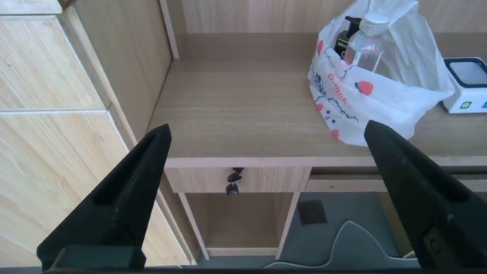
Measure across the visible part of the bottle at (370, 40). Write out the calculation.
True size: about 4.7 cm
Edges: (353, 35), (383, 44)
Size in the image = sqrt((383 - 353)^2 + (44 - 35)^2) = 31 px
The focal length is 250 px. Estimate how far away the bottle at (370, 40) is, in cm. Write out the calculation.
Distance from the camera = focal length * true size / size in the image = 250 * 4.7 / 31 = 37.9 cm
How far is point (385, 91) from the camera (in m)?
0.391
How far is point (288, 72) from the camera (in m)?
0.595
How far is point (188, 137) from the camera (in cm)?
46.6
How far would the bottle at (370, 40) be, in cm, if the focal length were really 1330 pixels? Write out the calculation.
Distance from the camera = focal length * true size / size in the image = 1330 * 4.7 / 31 = 201.6 cm
